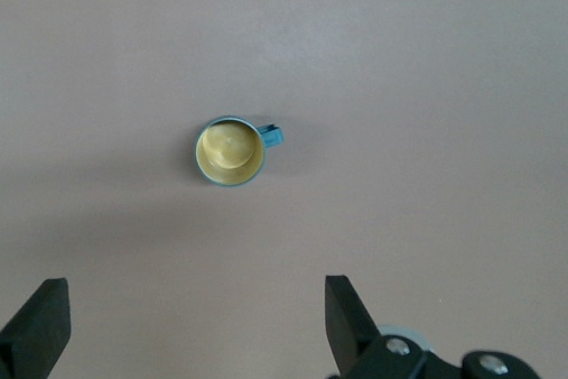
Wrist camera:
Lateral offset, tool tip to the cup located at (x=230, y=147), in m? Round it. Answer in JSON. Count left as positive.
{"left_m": -0.02}
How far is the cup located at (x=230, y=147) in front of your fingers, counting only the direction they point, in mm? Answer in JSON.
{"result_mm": 425}
